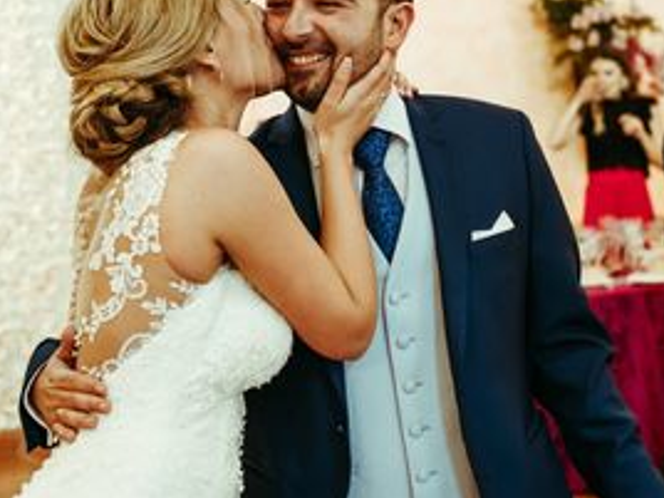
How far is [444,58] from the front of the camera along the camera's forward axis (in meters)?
9.14

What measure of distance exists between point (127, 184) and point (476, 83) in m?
7.35

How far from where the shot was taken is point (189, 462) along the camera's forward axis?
6.49 feet

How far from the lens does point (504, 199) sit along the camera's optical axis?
6.83ft

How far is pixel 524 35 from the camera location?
932 cm

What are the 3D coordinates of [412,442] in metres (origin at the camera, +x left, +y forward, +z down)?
(-0.11, 2.05, 0.26)

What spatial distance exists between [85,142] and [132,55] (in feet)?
0.47

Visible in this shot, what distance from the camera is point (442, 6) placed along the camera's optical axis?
9.16 metres

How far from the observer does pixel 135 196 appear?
6.42 ft

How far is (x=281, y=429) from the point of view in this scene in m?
2.05

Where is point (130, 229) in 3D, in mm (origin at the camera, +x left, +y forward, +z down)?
(260, 1962, -26)

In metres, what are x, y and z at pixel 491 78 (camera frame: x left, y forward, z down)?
(-0.96, 9.23, -1.03)

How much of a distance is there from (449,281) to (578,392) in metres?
0.24

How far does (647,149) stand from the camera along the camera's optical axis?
27.3ft

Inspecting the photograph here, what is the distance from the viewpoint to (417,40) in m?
9.07

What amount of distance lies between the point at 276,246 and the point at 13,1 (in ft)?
18.9

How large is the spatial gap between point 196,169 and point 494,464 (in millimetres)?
538

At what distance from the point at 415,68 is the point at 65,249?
2661mm
